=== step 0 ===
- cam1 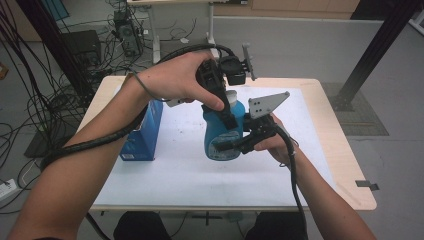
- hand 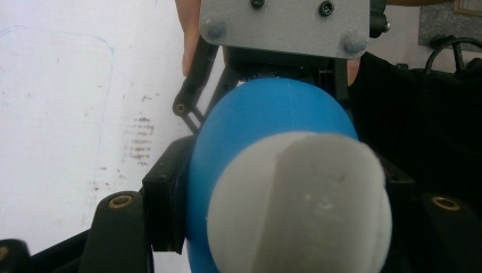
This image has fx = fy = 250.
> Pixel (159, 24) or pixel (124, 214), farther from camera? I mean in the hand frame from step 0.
Pixel (159, 24) is further.
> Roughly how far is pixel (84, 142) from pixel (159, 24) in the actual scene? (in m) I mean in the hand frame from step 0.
0.216 m or so.
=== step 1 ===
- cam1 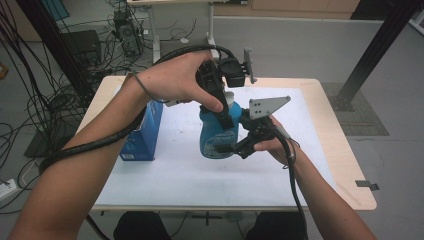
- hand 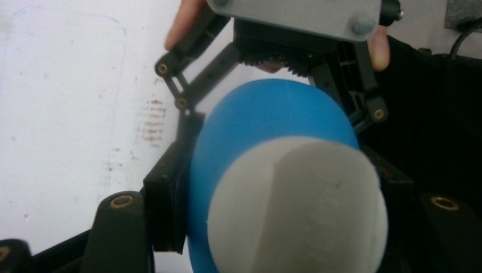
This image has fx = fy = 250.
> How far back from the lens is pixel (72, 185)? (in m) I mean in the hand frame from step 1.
I'd say 0.379 m.
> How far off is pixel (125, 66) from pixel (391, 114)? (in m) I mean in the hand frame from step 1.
~0.482 m
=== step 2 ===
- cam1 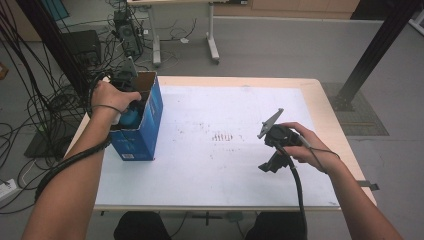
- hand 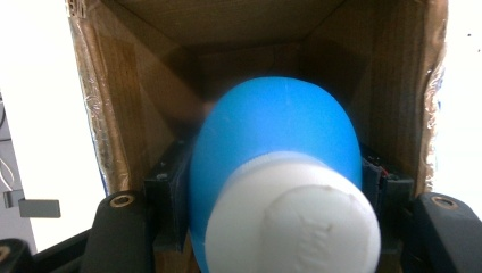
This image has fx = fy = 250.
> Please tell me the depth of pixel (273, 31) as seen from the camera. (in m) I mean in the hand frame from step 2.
Roughly 0.167 m from the viewpoint.
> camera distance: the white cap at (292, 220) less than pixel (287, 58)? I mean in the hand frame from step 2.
yes
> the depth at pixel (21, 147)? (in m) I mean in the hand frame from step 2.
It's about 0.265 m away.
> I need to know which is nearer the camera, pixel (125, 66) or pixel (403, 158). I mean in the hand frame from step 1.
Pixel (125, 66).
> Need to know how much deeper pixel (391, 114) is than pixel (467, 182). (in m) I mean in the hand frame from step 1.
Something like 0.102 m.
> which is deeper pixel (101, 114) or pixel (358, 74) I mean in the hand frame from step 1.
Pixel (101, 114) sits farther back.
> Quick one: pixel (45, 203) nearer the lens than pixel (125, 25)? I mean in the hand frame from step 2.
no
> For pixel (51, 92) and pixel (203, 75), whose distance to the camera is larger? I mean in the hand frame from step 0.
Pixel (51, 92), it's more distant.
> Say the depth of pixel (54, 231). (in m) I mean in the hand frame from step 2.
It's 0.279 m away.
